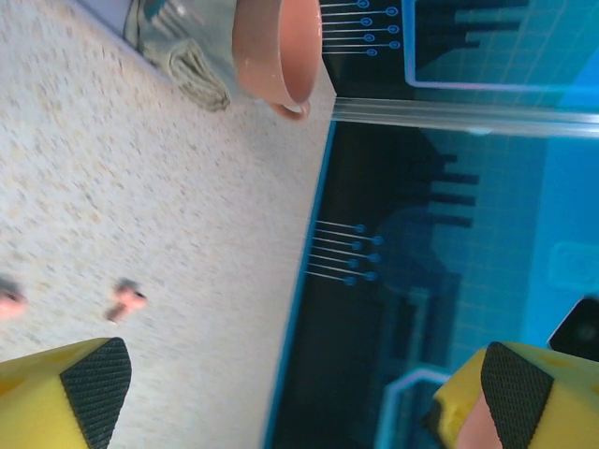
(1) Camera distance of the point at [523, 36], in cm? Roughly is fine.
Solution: 51cm.
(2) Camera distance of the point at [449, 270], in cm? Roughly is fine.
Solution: 69cm.
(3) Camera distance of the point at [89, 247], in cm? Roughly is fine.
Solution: 25cm.
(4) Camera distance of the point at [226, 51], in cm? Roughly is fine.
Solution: 31cm.
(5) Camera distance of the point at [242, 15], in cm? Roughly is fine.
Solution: 32cm.
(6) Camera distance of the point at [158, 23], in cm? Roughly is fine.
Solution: 25cm.
